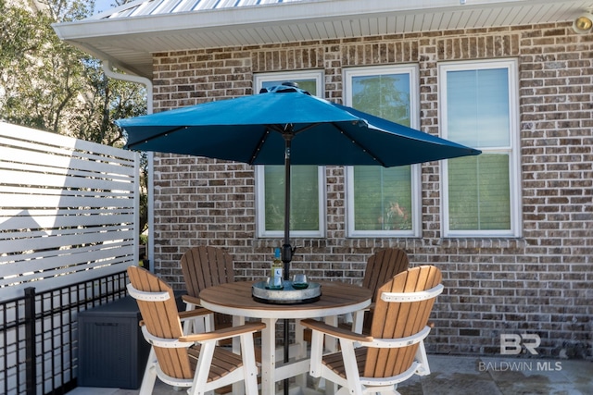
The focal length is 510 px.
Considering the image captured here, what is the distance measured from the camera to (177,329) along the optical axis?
273 centimetres

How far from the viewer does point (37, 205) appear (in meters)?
3.71

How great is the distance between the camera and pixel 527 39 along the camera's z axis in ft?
15.1

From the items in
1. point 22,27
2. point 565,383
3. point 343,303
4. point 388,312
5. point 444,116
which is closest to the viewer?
point 388,312

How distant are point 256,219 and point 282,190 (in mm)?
394

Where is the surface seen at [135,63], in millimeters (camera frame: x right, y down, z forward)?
(-1823, -1523, 5777)

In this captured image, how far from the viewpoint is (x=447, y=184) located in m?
4.80

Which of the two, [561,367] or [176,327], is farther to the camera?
[561,367]

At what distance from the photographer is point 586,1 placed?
4.09 meters

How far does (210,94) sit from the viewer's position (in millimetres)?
5129

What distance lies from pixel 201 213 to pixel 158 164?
0.68 meters

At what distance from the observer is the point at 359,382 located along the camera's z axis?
8.76ft

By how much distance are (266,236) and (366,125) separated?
2845 mm

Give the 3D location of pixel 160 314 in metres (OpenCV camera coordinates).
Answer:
(-0.73, 0.63, 2.76)

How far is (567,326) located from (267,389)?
294 cm

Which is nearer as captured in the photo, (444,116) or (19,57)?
(444,116)

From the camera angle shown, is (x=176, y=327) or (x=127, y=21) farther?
(x=127, y=21)

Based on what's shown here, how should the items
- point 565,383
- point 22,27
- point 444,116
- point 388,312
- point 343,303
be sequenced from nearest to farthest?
point 388,312, point 343,303, point 565,383, point 444,116, point 22,27

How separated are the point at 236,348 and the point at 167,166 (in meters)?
2.29

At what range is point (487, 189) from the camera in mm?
4754

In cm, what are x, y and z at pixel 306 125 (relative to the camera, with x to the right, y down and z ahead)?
(7, -52, 367)

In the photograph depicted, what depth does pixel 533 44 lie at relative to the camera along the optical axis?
4586 mm

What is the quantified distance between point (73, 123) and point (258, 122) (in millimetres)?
8717
